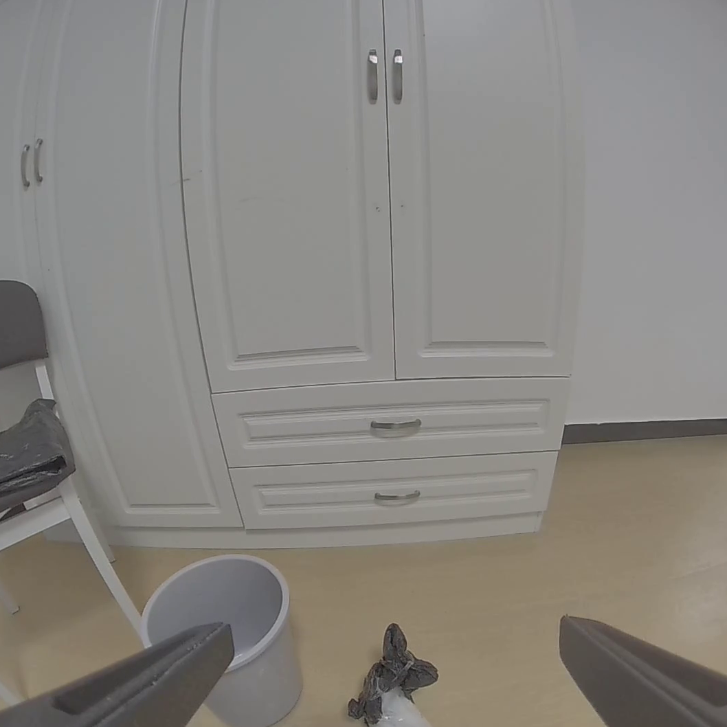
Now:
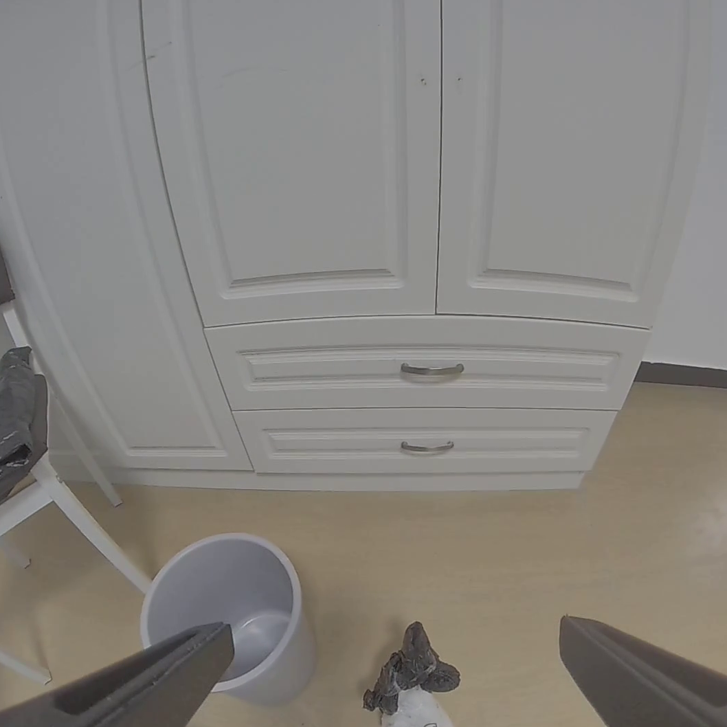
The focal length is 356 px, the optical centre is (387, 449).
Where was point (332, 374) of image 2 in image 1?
[314, 432]
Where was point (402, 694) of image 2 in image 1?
[385, 698]
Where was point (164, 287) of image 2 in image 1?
[181, 358]
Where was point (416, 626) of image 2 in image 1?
[393, 627]
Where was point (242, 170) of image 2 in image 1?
[250, 271]
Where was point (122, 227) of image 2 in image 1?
[152, 308]
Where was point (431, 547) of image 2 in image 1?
[407, 588]
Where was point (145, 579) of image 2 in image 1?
[137, 611]
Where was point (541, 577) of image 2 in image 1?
[512, 604]
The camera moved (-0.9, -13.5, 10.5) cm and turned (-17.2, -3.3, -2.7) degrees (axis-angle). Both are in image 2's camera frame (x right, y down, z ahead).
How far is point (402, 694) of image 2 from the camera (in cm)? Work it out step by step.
In image 1: (385, 698)
Lens distortion: too large to triangulate
Estimated depth ≈ 46.2 cm
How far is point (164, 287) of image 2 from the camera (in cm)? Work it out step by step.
In image 1: (181, 358)
Lens distortion: too large to triangulate
Estimated depth ≈ 50.8 cm
